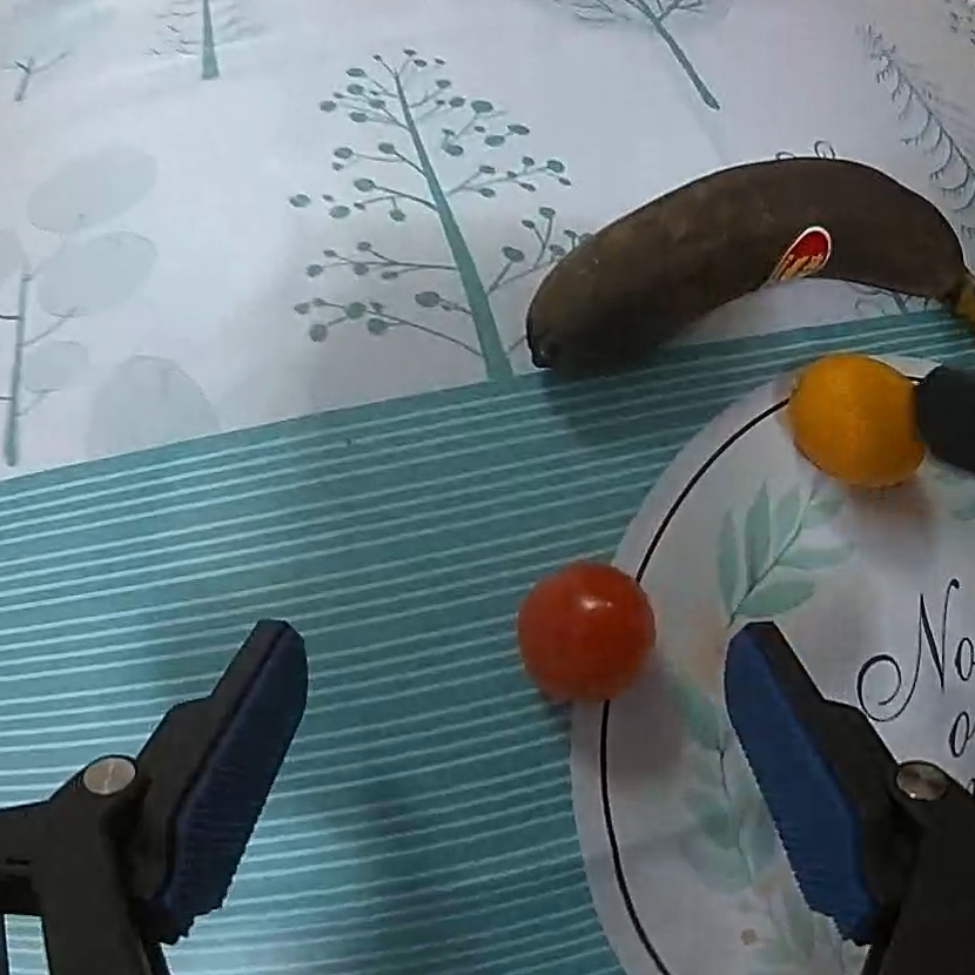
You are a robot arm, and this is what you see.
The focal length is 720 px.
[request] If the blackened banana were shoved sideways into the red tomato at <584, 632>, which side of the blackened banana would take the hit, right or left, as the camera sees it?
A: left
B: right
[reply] A
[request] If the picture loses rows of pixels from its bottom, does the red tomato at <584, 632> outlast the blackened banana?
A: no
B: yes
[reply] A
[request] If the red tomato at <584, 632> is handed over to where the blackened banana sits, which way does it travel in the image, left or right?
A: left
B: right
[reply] B
